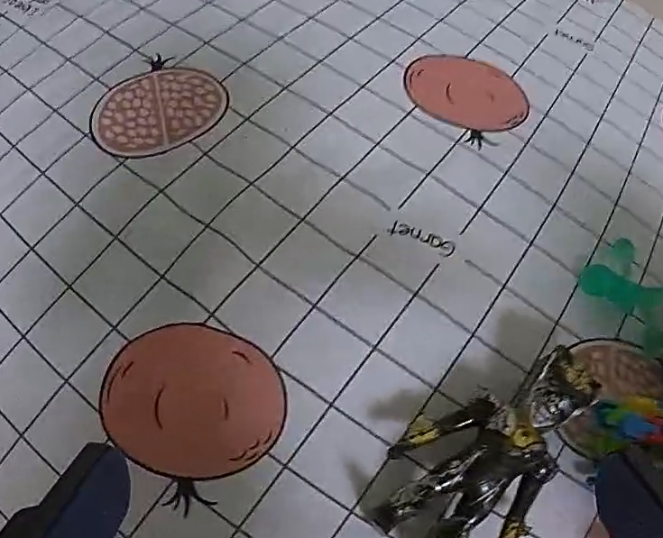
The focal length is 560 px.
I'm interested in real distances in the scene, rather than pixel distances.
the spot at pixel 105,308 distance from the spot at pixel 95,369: 26 millimeters
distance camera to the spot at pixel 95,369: 199 millimeters
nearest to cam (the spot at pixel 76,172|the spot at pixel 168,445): The spot at pixel 168,445
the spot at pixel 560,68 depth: 308 millimeters
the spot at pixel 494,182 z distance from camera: 260 millimeters
